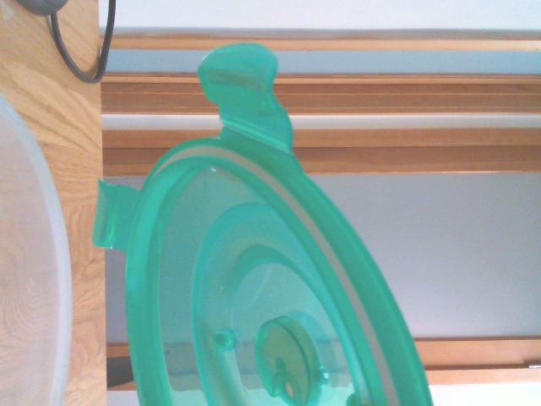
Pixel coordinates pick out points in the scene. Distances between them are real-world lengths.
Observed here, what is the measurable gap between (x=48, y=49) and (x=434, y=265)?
1.538 meters

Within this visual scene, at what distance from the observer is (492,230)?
1744mm

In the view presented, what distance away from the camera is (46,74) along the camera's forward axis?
417 mm

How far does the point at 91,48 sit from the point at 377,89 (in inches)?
51.43

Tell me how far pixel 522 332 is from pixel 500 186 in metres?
0.489

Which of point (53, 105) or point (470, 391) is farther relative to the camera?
point (470, 391)

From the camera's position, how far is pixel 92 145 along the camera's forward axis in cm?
51.6

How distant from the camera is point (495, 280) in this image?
67.91 inches

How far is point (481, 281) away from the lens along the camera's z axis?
1.725 m

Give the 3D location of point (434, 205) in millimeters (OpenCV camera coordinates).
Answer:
(553, 25, 1755)

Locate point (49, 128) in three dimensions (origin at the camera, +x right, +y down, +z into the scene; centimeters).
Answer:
(-18.2, -5.7, 42.2)

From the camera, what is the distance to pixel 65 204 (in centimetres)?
44.8

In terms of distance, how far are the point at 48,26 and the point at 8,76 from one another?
0.084 m

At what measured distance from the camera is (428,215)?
5.748ft

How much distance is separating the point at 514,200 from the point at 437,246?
30.6 cm

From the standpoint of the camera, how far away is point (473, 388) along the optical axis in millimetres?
1672

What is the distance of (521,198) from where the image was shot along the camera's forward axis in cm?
175.7

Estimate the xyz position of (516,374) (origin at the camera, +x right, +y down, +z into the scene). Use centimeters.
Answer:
(78.7, 56.7, 166.8)

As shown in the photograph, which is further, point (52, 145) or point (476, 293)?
point (476, 293)

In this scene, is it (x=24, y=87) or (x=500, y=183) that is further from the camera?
(x=500, y=183)

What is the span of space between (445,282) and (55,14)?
1570mm
